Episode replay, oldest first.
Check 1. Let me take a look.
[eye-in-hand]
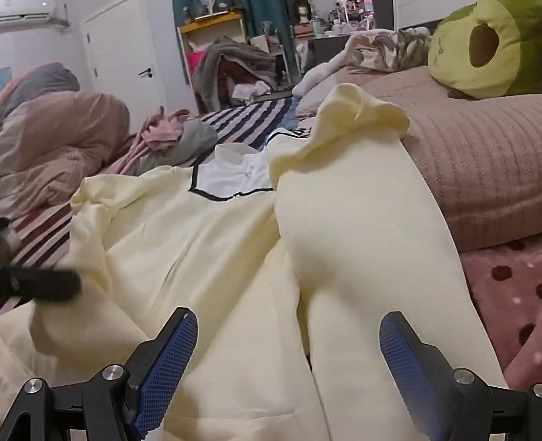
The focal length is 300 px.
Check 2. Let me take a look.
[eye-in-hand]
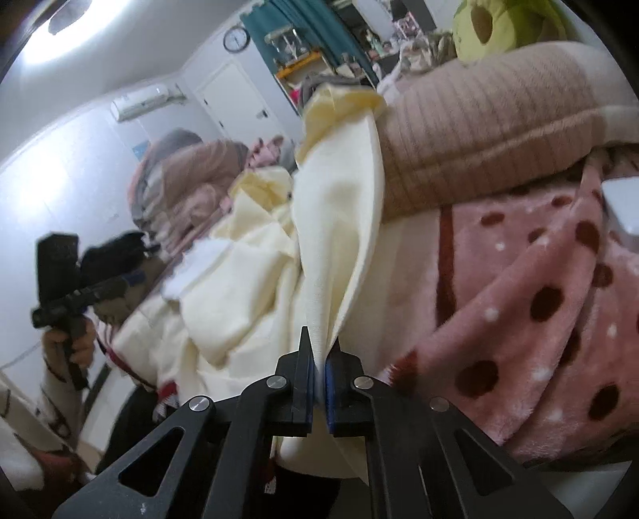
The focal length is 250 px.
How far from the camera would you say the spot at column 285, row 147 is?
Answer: It's about 71.2 cm away.
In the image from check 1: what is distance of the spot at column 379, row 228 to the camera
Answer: The camera is 17.0 cm from the spot at column 379, row 228.
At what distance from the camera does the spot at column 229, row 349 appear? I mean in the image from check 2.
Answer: 19.8 cm from the camera.
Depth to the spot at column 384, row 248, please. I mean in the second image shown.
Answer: About 18.4 cm.
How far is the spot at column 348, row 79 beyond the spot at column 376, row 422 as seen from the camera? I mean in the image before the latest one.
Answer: 67.0 cm.
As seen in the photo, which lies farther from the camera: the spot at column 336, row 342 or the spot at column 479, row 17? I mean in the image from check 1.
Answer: That's the spot at column 479, row 17.
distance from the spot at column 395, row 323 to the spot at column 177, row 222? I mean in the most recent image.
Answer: approx 96.3 cm
